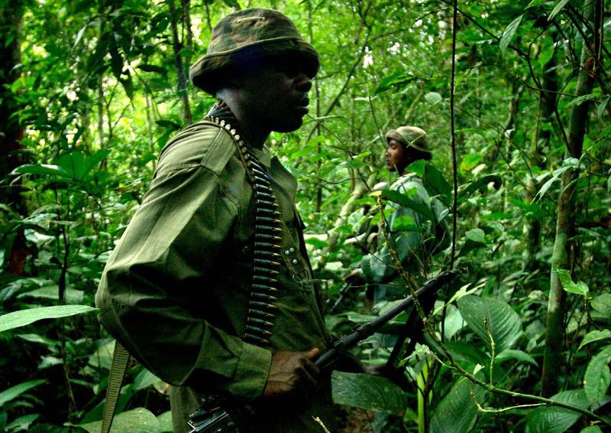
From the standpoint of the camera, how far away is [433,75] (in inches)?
114

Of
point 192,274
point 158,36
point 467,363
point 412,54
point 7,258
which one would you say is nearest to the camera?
point 192,274

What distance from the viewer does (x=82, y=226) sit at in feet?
11.7

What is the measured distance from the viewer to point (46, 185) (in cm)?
281

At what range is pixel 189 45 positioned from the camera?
3980 mm

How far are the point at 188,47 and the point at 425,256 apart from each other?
2553mm

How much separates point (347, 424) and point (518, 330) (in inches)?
98.9

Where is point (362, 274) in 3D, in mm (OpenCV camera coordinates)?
(439, 445, 4047)

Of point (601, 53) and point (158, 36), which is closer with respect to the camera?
point (601, 53)

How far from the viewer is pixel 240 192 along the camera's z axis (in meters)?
1.56

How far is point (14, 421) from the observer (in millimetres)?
2719

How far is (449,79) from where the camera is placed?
355 cm

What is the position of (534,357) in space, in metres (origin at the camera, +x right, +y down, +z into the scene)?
(1.36, 0.84, 3.11)

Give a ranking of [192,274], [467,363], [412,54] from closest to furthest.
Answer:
1. [192,274]
2. [467,363]
3. [412,54]

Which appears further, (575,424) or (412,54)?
(412,54)

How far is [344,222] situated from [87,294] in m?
2.26

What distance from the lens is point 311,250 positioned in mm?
4531

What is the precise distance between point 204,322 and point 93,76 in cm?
261

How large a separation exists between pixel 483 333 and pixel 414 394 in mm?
1365

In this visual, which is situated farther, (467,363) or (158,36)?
(158,36)

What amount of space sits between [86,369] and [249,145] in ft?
8.02

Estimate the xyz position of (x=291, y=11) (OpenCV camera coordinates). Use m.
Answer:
(-0.21, -3.12, 7.97)

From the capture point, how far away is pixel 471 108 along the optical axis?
6.18 m
